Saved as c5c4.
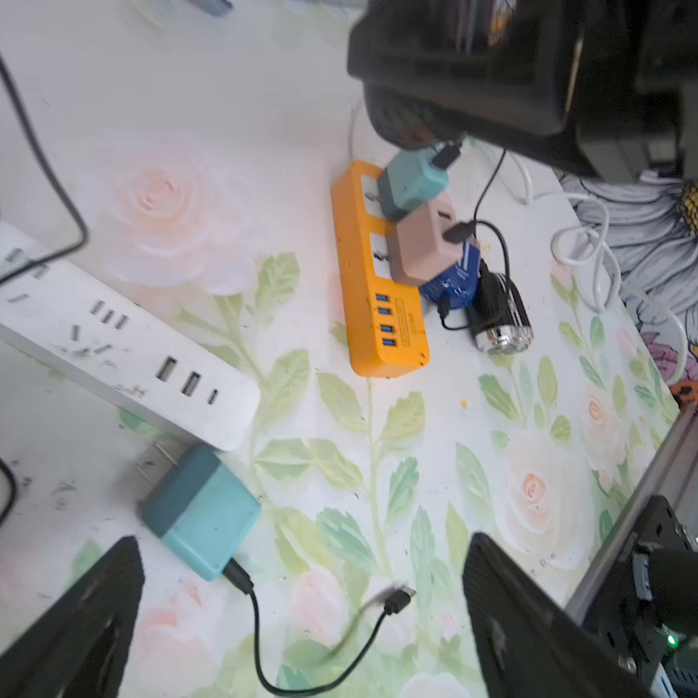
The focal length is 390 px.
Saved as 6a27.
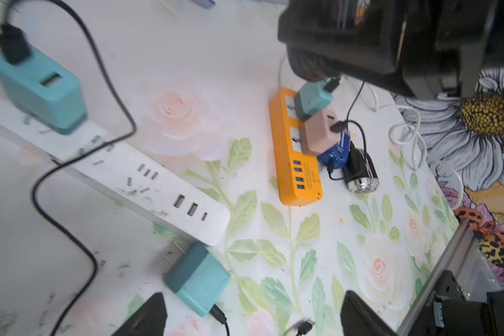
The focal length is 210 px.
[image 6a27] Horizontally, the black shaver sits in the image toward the right.
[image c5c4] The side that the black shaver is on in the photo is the right.
